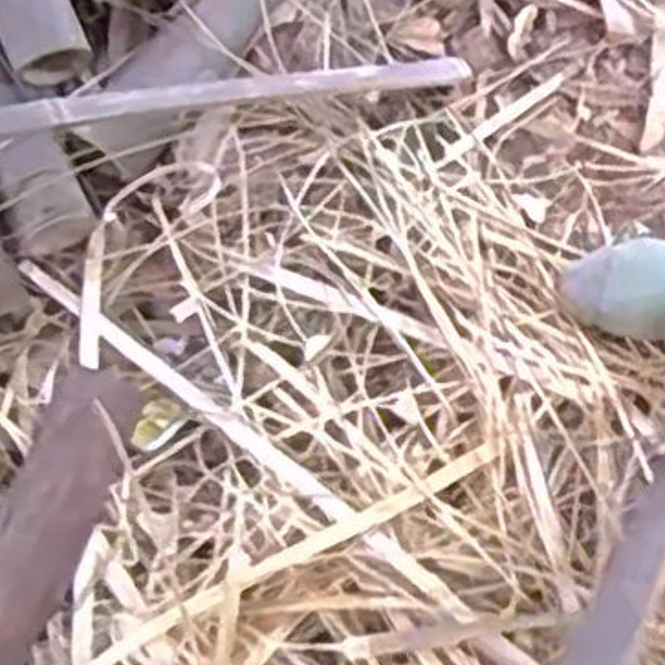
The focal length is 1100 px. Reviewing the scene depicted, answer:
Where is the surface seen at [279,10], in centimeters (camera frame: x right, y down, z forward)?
(-5.4, -32.3, 108.1)

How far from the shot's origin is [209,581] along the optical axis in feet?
2.854

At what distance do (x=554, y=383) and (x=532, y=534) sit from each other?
12.5 cm

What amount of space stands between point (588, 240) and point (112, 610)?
511 millimetres

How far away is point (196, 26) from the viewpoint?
1.035 metres

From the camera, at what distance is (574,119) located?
104.5 cm

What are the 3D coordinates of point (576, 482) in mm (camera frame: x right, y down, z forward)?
(196, 119, 897)

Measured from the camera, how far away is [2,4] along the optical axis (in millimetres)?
958

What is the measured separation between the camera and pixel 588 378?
0.921 meters

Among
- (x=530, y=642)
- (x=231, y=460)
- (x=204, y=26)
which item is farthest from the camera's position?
(x=204, y=26)

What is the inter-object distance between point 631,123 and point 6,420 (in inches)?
24.67

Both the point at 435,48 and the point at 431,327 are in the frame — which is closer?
the point at 431,327

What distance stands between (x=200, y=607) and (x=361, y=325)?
0.261m

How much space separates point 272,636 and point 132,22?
612 millimetres

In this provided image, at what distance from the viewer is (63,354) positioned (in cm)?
99.9

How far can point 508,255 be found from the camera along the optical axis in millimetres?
983

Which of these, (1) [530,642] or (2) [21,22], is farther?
(2) [21,22]

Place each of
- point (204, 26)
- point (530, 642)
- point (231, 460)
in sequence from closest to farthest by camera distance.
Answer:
1. point (530, 642)
2. point (231, 460)
3. point (204, 26)

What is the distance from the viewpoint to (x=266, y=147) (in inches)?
41.74

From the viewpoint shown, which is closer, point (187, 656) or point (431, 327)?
point (187, 656)

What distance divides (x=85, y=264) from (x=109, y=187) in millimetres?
78

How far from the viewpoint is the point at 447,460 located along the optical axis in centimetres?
90.4

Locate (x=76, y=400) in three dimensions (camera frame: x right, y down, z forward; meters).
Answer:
(-0.199, 0.050, 0.889)
